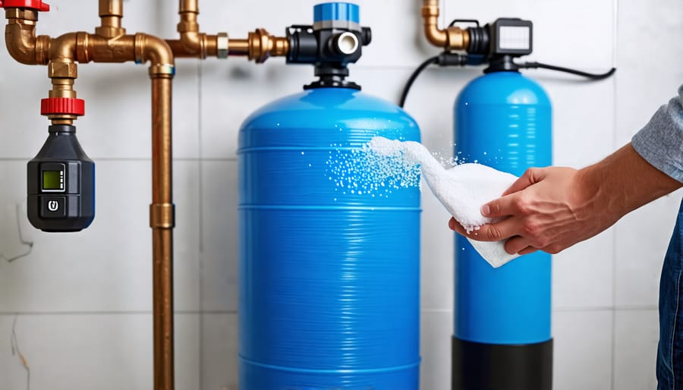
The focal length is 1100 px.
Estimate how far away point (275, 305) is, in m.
1.683
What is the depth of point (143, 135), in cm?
191.7
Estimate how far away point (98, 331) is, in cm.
192.1
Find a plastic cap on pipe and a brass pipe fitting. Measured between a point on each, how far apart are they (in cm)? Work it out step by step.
Plastic cap on pipe: pixel (62, 106), depth ≈ 171.2 cm
Brass pipe fitting: pixel (259, 46), depth ≈ 182.7 cm
Offset in the image plane ≈ 31.8 cm
Depth offset = 182.7 - 171.2 = 11.5 cm
Total distance = √(offset in the image plane² + depth offset²) = √(31.8² + 11.5²) = 33.8 cm
